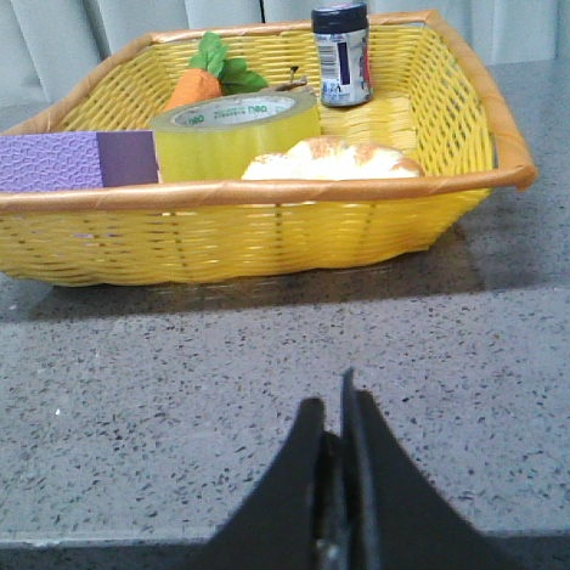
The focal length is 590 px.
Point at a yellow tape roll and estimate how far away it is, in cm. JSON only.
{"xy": [236, 134], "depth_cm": 34.3}
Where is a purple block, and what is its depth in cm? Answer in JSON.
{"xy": [62, 159], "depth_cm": 28.8}
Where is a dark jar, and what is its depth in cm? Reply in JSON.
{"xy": [340, 52], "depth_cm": 50.8}
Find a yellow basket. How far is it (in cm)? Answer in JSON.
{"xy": [306, 230], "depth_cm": 27.6}
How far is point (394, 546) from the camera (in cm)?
6.8
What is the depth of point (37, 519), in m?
0.19
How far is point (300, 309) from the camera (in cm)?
28.3
